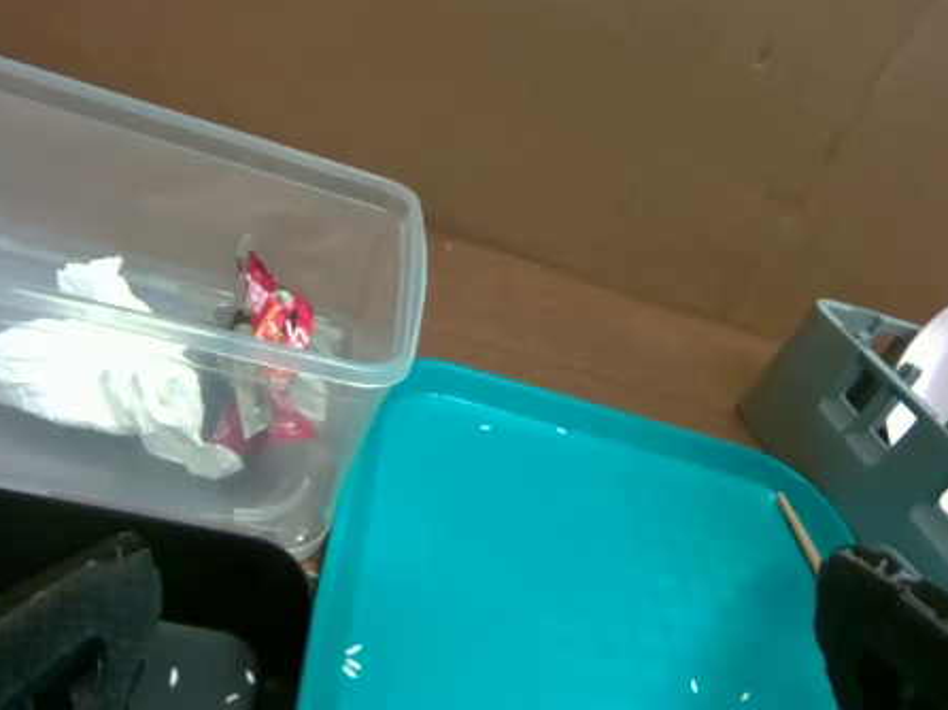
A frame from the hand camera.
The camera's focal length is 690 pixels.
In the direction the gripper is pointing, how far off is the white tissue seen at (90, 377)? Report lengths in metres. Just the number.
0.170
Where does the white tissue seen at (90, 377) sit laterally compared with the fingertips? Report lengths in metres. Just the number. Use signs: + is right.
-0.162
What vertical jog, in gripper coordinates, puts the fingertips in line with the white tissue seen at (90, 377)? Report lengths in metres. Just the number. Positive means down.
0.067
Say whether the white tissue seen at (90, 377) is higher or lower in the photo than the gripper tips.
higher
